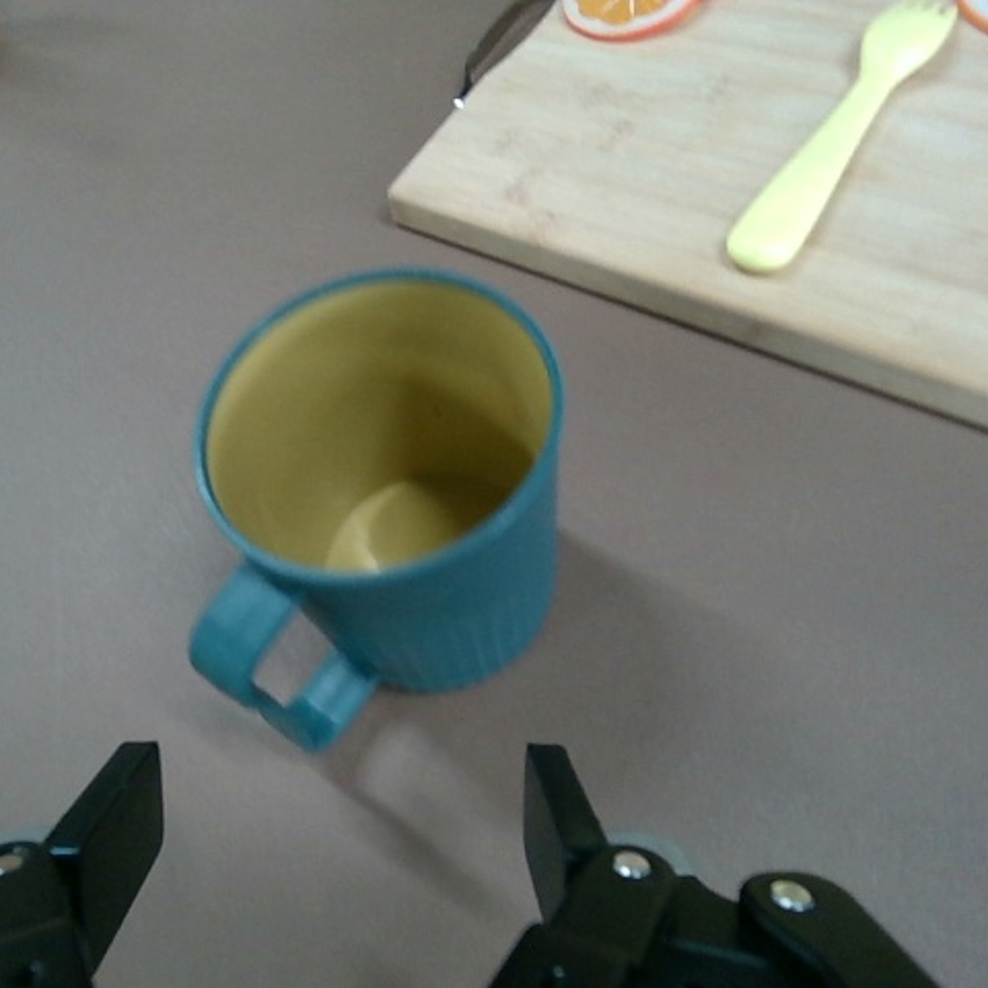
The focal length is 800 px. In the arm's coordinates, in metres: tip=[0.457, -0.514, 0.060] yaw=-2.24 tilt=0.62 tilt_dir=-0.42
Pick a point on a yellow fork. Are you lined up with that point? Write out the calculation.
Yellow fork: pixel (838, 145)
Spot straight below the gripper: (400, 841)
Error right in the picture ≈ 0.170 m
Error up in the picture ≈ 0.222 m
Picture right, in the arm's axes = (cos(yaw), sin(yaw)) = (cos(-2.24), sin(-2.24)) = (-0.620, -0.784)
Picture up, in the arm's axes = (-sin(yaw), cos(yaw)) = (0.784, -0.620)
Move = error right × picture right + error up × picture up = 0.170 × (-0.620, -0.784) + 0.222 × (0.784, -0.620) = (0.069, -0.271) m
Target = tip + move = (0.457, -0.514) + (0.069, -0.271) = (0.526, -0.785) m
Distance to move = √(0.069² + (-0.271)²) = 0.280 m
Lined up (within 0.02 m)? 0.280 ≥ 0.02, so no
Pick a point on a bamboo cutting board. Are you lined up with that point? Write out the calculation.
Bamboo cutting board: pixel (694, 196)
Spot straight below the gripper: (400, 841)
Error right in the picture ≈ 0.118 m
Error up in the picture ≈ 0.213 m
Picture right, in the arm's axes = (cos(yaw), sin(yaw)) = (cos(-2.24), sin(-2.24)) = (-0.620, -0.784)
Picture up, in the arm's axes = (-sin(yaw), cos(yaw)) = (0.784, -0.620)
Move = error right × picture right + error up × picture up = 0.118 × (-0.620, -0.784) + 0.213 × (0.784, -0.620) = (0.094, -0.225) m
Target = tip + move = (0.457, -0.514) + (0.094, -0.225) = (0.551, -0.739) m
Distance to move = √(0.094² + (-0.225)²) = 0.244 m
Lined up (within 0.02 m)? 0.244 ≥ 0.02, so no
